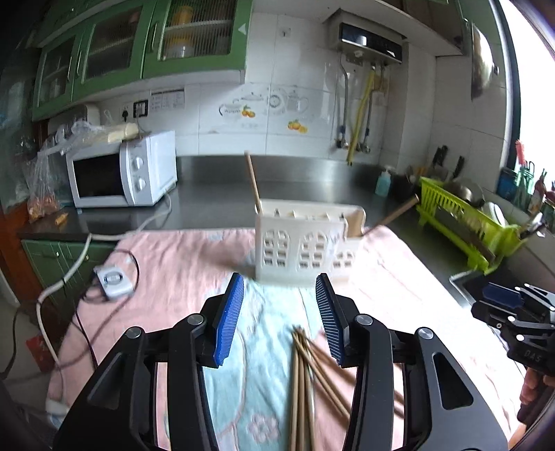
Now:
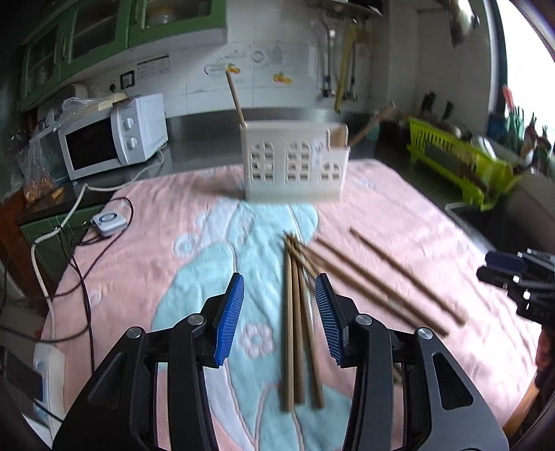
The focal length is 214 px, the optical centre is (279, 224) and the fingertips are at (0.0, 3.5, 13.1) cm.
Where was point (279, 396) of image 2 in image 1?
out of view
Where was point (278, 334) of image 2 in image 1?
[282, 425]
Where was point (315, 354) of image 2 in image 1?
[314, 442]
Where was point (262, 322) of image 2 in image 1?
[269, 414]
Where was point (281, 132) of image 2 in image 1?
[297, 222]
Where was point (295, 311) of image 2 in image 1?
[299, 406]
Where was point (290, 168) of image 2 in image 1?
[303, 257]
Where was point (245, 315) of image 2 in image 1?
[254, 407]
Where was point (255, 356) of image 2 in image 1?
[262, 441]
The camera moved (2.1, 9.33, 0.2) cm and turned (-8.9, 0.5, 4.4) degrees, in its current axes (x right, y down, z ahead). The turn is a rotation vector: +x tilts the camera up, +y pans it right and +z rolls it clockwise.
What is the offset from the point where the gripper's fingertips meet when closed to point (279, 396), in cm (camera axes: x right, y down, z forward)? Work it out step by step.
Same point in image 1: out of view, so can't triangulate
Estimated depth ≈ 14.7 cm
Right of the camera ≈ 0.0 cm
Down from the camera ≈ 15.5 cm
From the fingertips = (right, down, depth) - fingertips = (0.0, 15.5, 14.7) - (0.0, 3.5, 13.1) = (0.0, 12.0, 1.6) cm
If I closed now, would that point be between the fingertips? no
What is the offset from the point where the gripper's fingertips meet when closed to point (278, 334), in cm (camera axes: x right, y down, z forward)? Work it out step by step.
Same point in image 1: (282, 425)
Lens distortion: too large to triangulate
Estimated depth ≈ 20.1 cm
Right of the camera ≈ -0.2 cm
Down from the camera ≈ 11.4 cm
From the fingertips = (right, down, depth) - fingertips = (-0.2, 11.4, 20.1) - (0.0, 3.5, 13.1) = (-0.2, 7.9, 7.0) cm
If I closed now, would that point be between the fingertips? no
